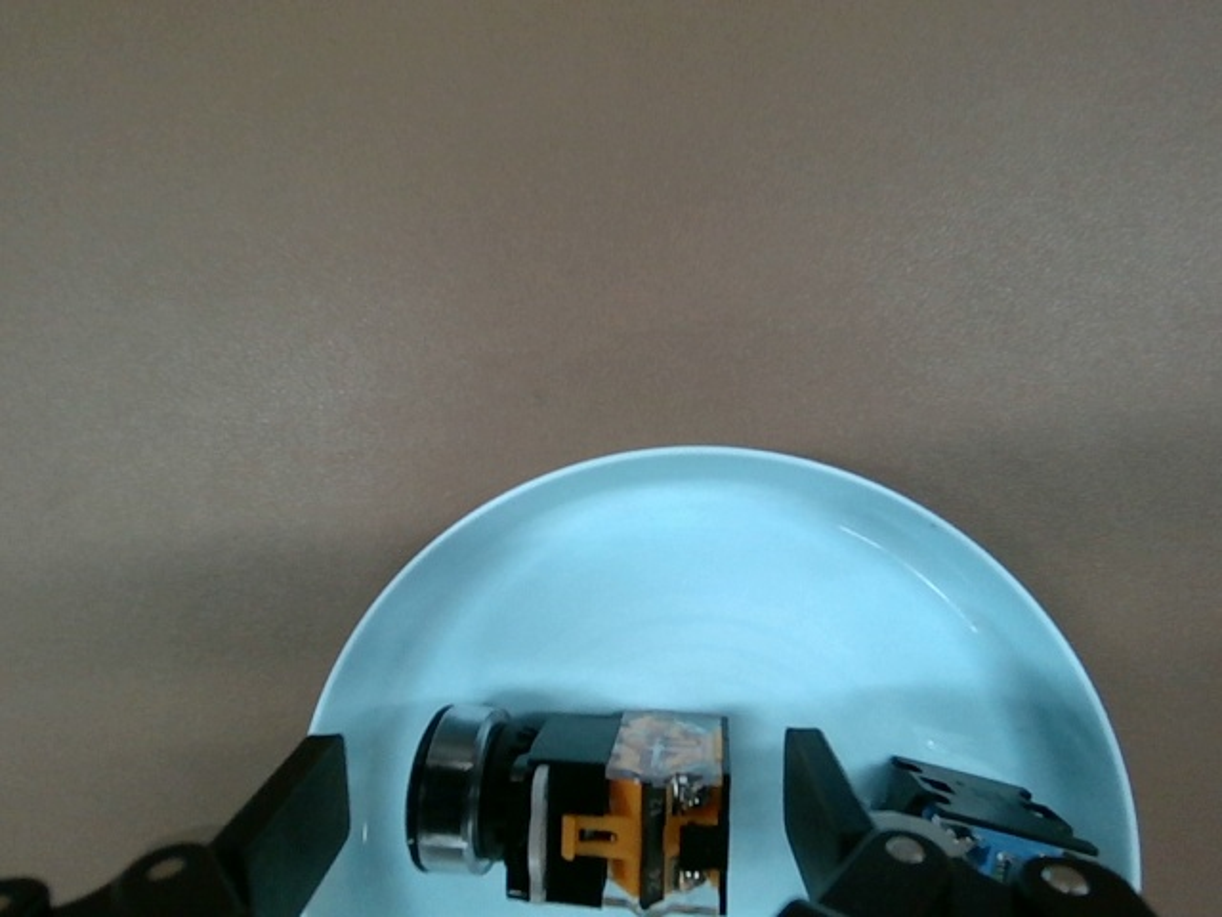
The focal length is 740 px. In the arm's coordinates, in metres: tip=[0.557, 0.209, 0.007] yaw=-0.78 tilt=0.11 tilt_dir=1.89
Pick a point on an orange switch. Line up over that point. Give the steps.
Orange switch: pixel (623, 835)
Spot straight below the gripper: (570, 746)
Error right in the image ≈ 0.013 m
Error up in the image ≈ -0.009 m
Image right, in the arm's axes = (cos(yaw), sin(yaw)) = (cos(-0.78), sin(-0.78)) = (0.711, -0.703)
Image up, in the arm's axes = (-sin(yaw), cos(yaw)) = (0.703, 0.711)
Move = error right × image right + error up × image up = 0.013 × (0.711, -0.703) + (-0.009) × (0.703, 0.711) = (0.003, -0.016) m
New position = tip + move = (0.557, 0.209) + (0.003, -0.016) = (0.560, 0.193) m
Length of the move = √(0.003² + (-0.016)²) = 0.016 m
Lined up before moving (within 0.02 m)? 0.016 < 0.02, so yes
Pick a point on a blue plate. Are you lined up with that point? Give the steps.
Blue plate: pixel (764, 554)
Spot straight below the gripper: (570, 746)
Error right in the image ≈ 0.045 m
Error up in the image ≈ 0.040 m
Image right, in the arm's axes = (cos(yaw), sin(yaw)) = (cos(-0.78), sin(-0.78)) = (0.711, -0.703)
Image up, in the arm's axes = (-sin(yaw), cos(yaw)) = (0.703, 0.711)
Move = error right × image right + error up × image up = 0.045 × (0.711, -0.703) + 0.040 × (0.703, 0.711) = (0.060, -0.003) m
New position = tip + move = (0.557, 0.209) + (0.060, -0.003) = (0.617, 0.206) m
Length of the move = √(0.060² + (-0.003)²) = 0.060 m
Lined up (within 0.02 m)? 0.060 ≥ 0.02, so no
